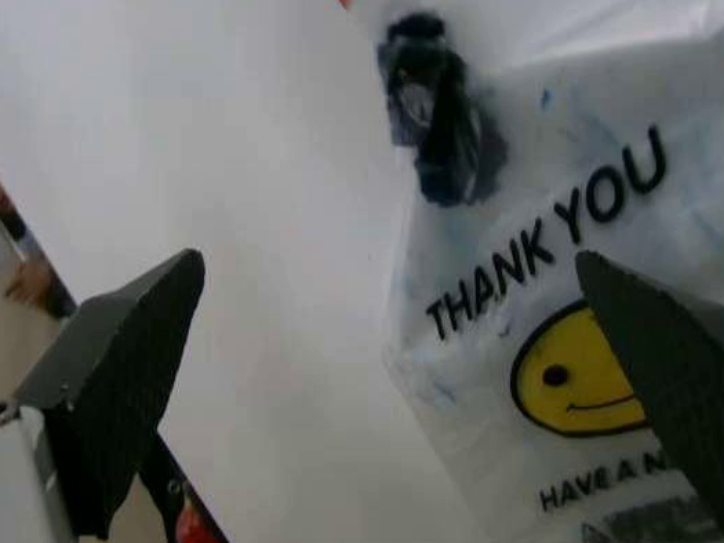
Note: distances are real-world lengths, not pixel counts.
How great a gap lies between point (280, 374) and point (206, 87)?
261 mm

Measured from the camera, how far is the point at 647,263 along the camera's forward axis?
0.271 meters

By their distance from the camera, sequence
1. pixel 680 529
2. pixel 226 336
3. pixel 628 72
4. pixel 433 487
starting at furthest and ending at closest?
pixel 226 336 → pixel 433 487 → pixel 680 529 → pixel 628 72

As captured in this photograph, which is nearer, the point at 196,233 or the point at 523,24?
the point at 523,24

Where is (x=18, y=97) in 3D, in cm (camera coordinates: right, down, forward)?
(-51.4, -19.5, 63.3)

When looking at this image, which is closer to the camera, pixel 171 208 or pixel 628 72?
pixel 628 72

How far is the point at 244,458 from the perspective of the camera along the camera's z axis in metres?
0.687

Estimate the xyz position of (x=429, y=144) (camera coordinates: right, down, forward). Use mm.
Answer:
(44, -63, 295)

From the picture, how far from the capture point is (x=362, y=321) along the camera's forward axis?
16.99 inches

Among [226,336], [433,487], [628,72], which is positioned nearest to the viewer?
[628,72]

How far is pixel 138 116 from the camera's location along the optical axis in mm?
498

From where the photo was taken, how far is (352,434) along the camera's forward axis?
0.509 meters

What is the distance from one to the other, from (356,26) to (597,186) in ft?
0.589

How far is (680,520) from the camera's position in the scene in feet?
1.092

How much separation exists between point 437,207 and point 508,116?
0.216ft

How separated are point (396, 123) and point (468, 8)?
0.070m

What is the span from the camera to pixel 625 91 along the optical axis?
0.252 meters

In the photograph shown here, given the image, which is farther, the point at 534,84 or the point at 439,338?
the point at 439,338

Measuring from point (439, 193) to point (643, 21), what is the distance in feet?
0.434

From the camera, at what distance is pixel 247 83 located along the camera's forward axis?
15.54 inches

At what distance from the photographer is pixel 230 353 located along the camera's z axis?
1.922 ft

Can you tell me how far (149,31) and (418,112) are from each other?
30.8 centimetres

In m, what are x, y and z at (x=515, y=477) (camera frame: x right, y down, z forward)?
(0.126, 0.127, 0.377)
